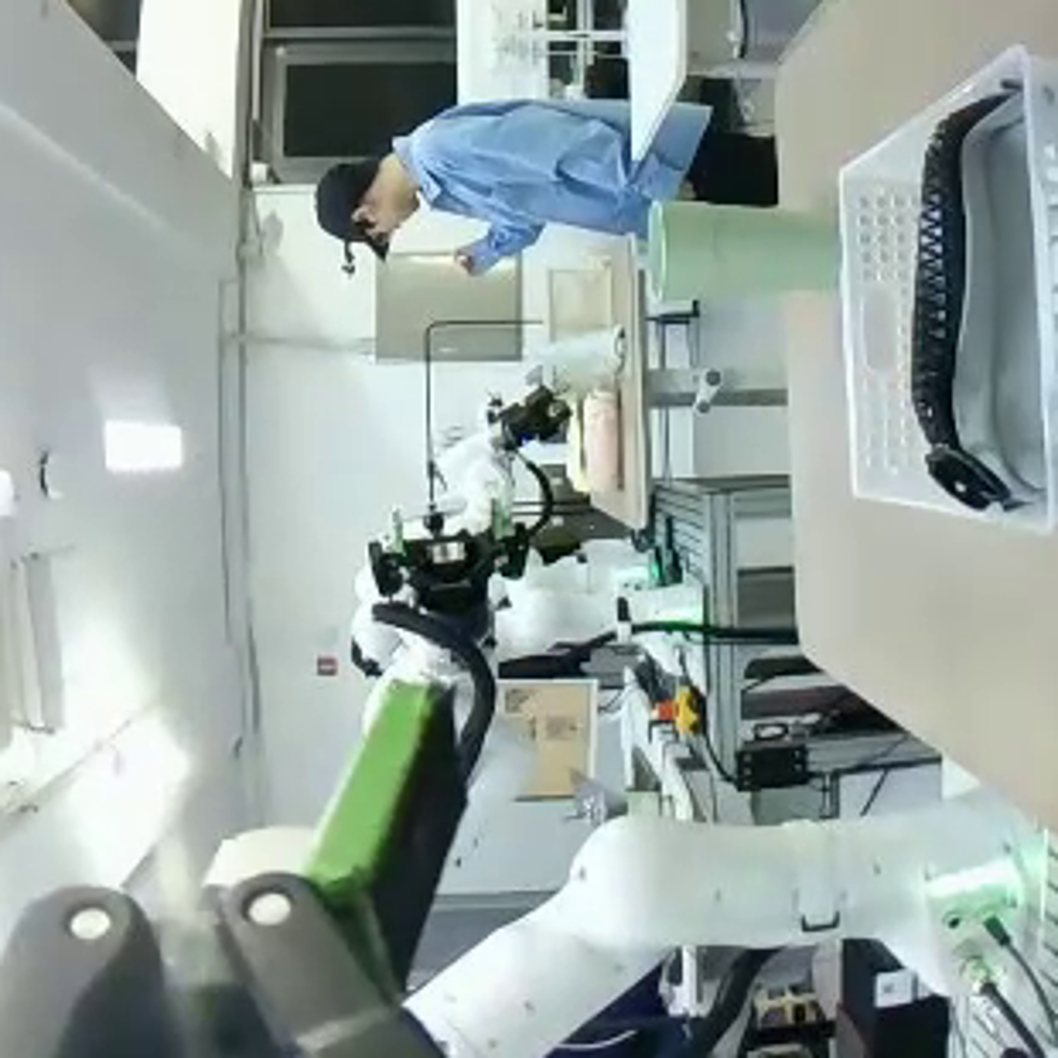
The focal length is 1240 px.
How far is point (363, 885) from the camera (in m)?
0.109
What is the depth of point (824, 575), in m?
1.196
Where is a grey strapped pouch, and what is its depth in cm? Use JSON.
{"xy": [998, 312], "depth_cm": 54.3}
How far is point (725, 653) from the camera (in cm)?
217.6
